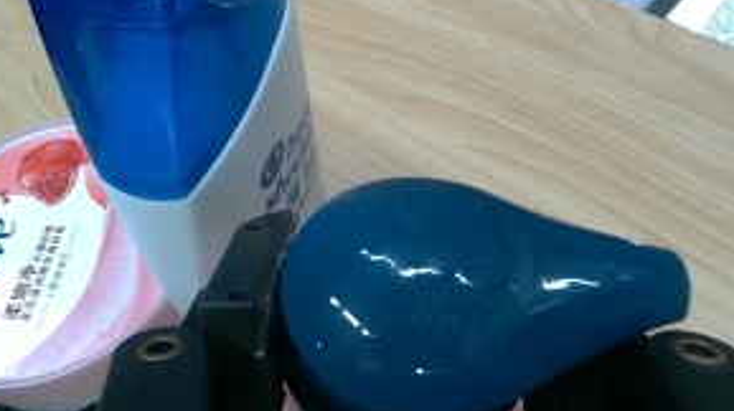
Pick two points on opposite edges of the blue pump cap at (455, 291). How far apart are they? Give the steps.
Real size ≈ 4.5 cm
Opposite edges: (292, 392), (565, 224)
Apparent size = sqrt((565 - 292)^2 + (392 - 224)^2) = 321 px
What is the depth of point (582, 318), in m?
0.068
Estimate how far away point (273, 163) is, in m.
0.113
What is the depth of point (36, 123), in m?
0.298
